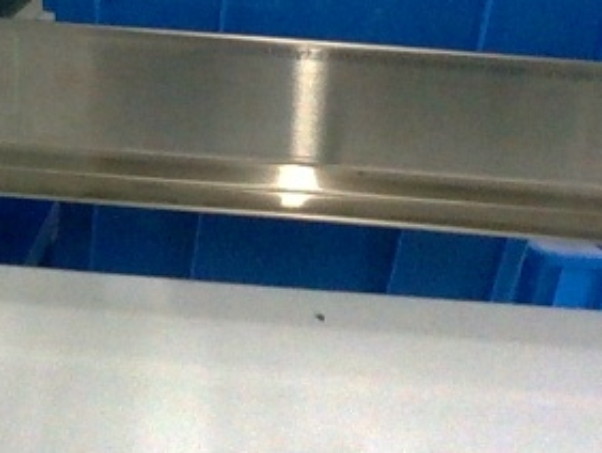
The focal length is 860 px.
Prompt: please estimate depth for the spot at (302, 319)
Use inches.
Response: I'd say 20.6 in.

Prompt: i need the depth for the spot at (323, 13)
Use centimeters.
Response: 44.1 cm, roughly.

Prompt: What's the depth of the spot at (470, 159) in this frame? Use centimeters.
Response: 46.1 cm from the camera.

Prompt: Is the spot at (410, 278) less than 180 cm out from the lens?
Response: yes

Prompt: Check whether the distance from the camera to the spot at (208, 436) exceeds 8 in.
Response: yes

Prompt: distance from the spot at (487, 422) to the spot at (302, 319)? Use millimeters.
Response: About 116 mm.

